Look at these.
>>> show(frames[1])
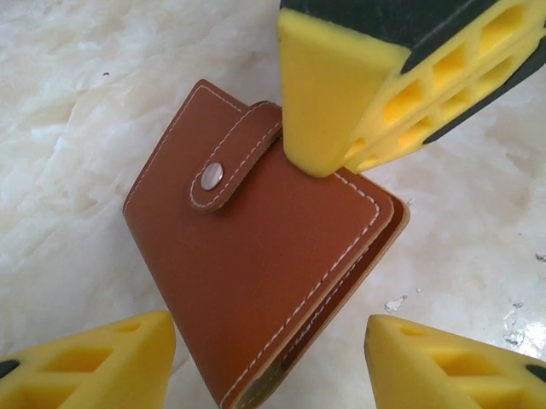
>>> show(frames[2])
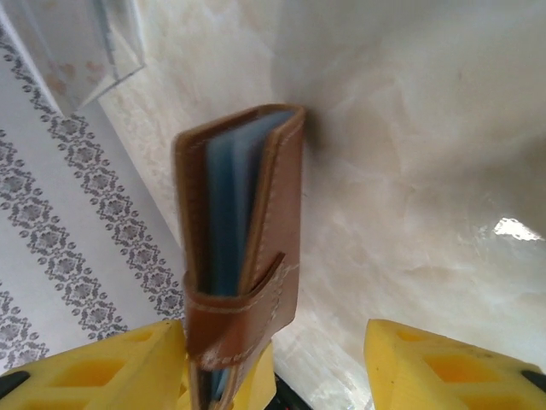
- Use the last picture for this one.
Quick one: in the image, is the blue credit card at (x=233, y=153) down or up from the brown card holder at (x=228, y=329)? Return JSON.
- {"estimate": "up"}
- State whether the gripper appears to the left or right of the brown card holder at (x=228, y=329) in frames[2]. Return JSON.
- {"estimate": "right"}
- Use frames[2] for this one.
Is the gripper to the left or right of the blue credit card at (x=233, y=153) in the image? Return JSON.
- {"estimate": "right"}
